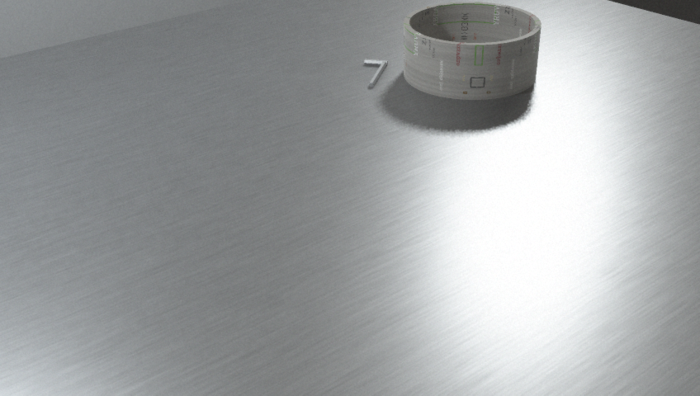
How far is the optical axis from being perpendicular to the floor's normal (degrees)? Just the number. 29
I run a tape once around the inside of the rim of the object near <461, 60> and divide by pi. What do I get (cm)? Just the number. 10.9
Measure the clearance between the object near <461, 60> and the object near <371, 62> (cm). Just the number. 1.8
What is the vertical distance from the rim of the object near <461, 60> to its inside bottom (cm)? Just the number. 4.3
